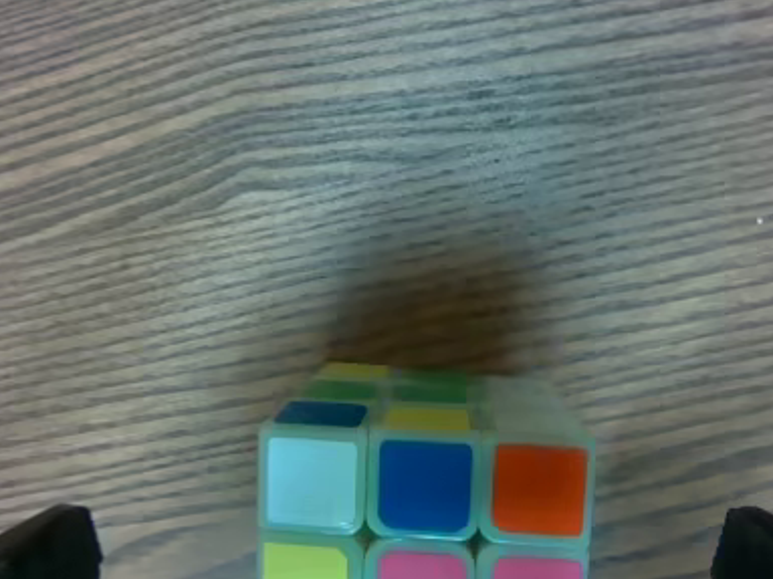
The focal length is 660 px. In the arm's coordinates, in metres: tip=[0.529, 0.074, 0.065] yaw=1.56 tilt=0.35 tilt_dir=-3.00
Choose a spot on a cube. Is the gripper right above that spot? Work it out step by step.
Cube: pixel (309, 563)
Where the gripper would land: (399, 508)
Offset right in the picture ~ -0.015 m
Offset up in the picture ~ -0.010 m
Picture right, in the arm's axes = (cos(yaw), sin(yaw)) = (cos(1.56), sin(1.56)) = (0.011, 1.000)
Picture up, in the arm's axes = (-sin(yaw), cos(yaw)) = (-1.000, 0.011)
Move = offset right * picture right + offset up * picture up = -0.015 * (0.011, 1.000) + (-0.010) * (-1.000, 0.011) = (0.010, -0.015) m
Goal = tip + move = (0.529, 0.074) + (0.010, -0.015) = (0.539, 0.059) m
Length of the move = sqrt(0.010**2 + (-0.015)**2) = 0.018 m
Lined up (within 0.02 m)? 0.018 < 0.02, so yes
